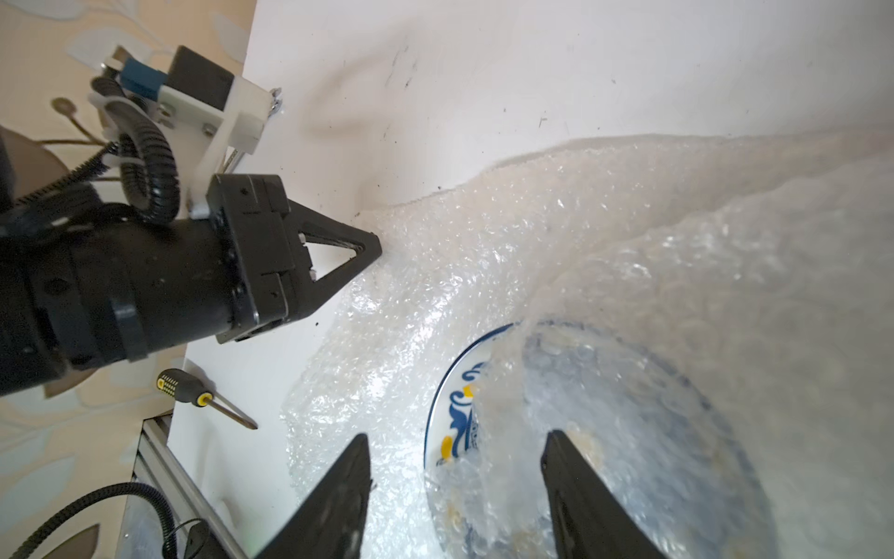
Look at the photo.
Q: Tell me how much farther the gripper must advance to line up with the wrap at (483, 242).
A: In the pointing direction, the distance still to close between the jaws and the wrap at (483, 242) is 0.128 m.
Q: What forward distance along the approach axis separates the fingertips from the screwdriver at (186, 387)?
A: Only counting the approach direction, the screwdriver at (186, 387) is forward of the fingertip plane by 0.211 m.
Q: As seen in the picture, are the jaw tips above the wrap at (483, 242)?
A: No.
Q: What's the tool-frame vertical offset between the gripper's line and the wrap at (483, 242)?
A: The gripper's vertical error to the wrap at (483, 242), expressed in its own frame, is 0.015 m up.
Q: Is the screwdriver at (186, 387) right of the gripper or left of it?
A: The side of the gripper that the screwdriver at (186, 387) is on is the left.
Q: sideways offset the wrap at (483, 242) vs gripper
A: Measured sideways from the fingers, the position of the wrap at (483, 242) is 0.020 m to the right.
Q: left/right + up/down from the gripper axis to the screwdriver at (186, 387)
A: The sideways and vertical offset from the gripper's axis to the screwdriver at (186, 387) is 0.314 m to the left and 0.188 m down.
